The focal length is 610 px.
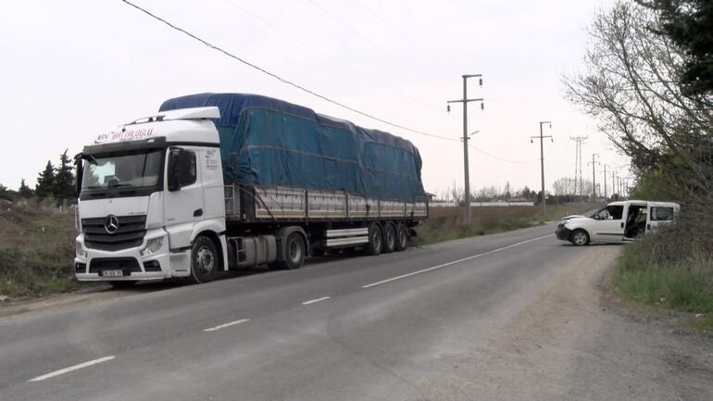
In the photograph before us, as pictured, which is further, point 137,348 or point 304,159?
point 304,159

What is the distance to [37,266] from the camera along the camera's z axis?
14.0 m

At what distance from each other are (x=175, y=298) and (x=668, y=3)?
9840 millimetres

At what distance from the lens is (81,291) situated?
13273 millimetres

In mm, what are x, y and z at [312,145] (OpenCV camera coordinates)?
(-1306, -1622, 18250)

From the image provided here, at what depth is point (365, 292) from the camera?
12.0 meters

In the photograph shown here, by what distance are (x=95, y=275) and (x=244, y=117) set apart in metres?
5.18

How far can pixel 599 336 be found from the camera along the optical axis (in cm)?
786

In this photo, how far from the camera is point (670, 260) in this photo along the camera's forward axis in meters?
12.5

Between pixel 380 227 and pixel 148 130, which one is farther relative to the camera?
pixel 380 227

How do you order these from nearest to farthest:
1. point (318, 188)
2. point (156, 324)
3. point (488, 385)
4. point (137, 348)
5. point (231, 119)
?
point (488, 385)
point (137, 348)
point (156, 324)
point (231, 119)
point (318, 188)

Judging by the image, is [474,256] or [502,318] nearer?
[502,318]

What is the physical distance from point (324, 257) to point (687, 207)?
12797 millimetres

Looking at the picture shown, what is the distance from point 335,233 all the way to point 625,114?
30.5 ft

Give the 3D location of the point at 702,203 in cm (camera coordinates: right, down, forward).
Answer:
(669, 5, 1188)

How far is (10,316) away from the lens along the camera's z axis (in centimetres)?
991

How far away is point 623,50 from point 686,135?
3.55 m

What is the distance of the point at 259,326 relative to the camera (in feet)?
27.7

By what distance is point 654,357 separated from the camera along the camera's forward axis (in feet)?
22.1

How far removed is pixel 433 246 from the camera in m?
28.9

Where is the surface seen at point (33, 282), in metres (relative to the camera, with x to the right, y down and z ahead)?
(-6.78, 1.73, 12.92)

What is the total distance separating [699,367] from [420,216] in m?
20.7

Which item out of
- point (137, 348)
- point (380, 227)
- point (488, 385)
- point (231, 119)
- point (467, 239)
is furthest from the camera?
point (467, 239)
